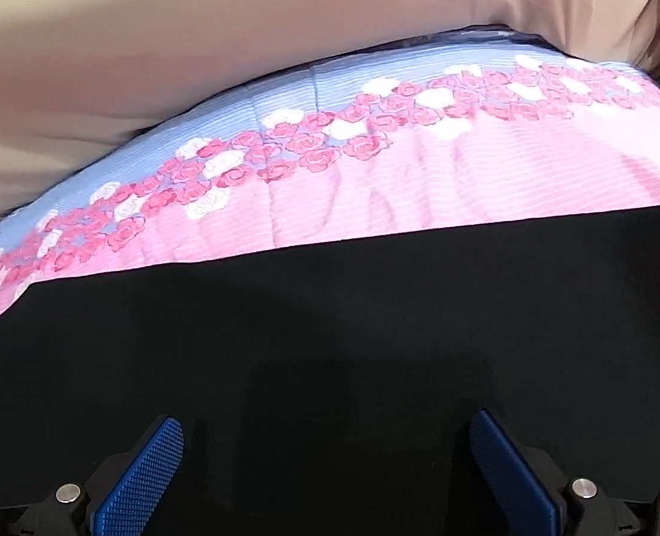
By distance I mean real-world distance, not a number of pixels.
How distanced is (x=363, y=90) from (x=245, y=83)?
139mm

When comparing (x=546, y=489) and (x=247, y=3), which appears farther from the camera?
(x=247, y=3)

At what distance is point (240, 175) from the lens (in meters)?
0.264

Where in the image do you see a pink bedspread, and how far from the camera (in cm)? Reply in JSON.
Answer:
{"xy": [474, 185], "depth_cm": 21.0}

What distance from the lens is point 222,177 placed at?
0.875 feet

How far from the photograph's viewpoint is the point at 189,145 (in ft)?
1.059

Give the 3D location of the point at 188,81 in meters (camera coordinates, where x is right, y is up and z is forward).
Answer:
(-0.139, 0.192, 0.314)

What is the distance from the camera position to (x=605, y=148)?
0.234m

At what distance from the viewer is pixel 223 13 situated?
0.812 ft

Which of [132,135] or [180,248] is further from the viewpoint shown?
[132,135]

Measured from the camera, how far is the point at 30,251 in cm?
27.9

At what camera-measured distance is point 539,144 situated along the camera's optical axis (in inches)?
9.26

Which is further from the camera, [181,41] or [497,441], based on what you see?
[181,41]

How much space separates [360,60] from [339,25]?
65mm

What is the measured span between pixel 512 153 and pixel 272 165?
175 mm

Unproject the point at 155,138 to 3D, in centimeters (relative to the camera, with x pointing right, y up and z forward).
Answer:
(-19.0, 14.8, 35.5)

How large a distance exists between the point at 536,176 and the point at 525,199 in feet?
0.102

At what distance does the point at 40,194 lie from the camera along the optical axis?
36.4 centimetres

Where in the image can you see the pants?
(355,350)
